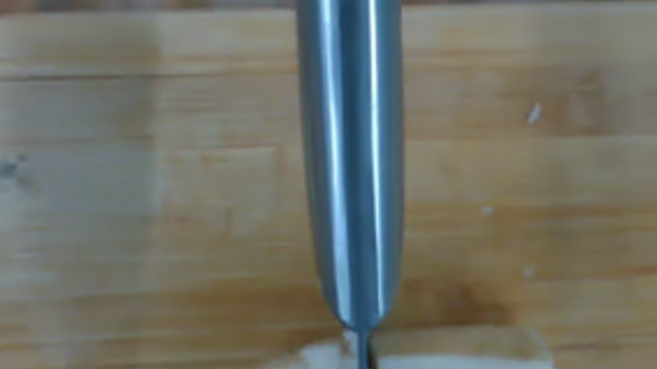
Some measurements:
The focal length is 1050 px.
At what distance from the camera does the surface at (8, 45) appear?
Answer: about 11.4in
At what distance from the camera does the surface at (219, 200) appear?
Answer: about 11.6in
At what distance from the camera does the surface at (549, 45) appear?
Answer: about 11.6in
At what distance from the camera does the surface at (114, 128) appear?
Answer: about 11.5in
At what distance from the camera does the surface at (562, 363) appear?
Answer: about 11.8in
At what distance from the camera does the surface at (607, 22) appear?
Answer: about 11.6in
